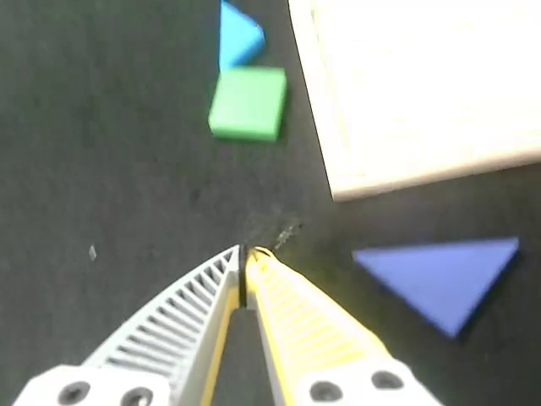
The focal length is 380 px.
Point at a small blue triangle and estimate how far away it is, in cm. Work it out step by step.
Position in the image: (237, 35)
Edge pixels: (218, 35), (264, 36)
Apparent span = sqrt((264 - 218)^2 + (36 - 35)^2) = 46 px
Actual span ≈ 2.7 cm
Depth = focal length * actual span / apparent span = 380 * 2.7 / 46 = 22.3 cm
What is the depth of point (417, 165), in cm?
18.1
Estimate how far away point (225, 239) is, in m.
0.185
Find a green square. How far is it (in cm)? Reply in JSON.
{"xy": [247, 101], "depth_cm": 20.3}
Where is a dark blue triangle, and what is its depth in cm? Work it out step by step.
Position in the image: (439, 274)
Edge pixels: (435, 243), (442, 330)
Apparent span = sqrt((442 - 435)^2 + (330 - 243)^2) = 87 px
Actual span ≈ 3.6 cm
Depth = focal length * actual span / apparent span = 380 * 3.6 / 87 = 15.7 cm
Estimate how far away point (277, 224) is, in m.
0.184
